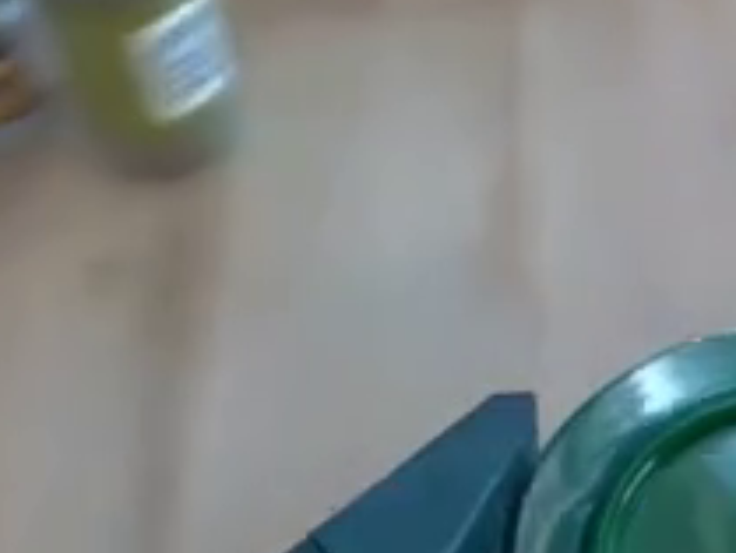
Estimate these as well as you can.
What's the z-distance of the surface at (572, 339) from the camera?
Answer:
31.1 centimetres
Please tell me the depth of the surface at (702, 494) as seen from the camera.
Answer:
8.3 centimetres
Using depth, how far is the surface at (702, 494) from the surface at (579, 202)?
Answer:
26.5 centimetres
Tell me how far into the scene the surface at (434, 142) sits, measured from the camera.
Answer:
36.2 centimetres
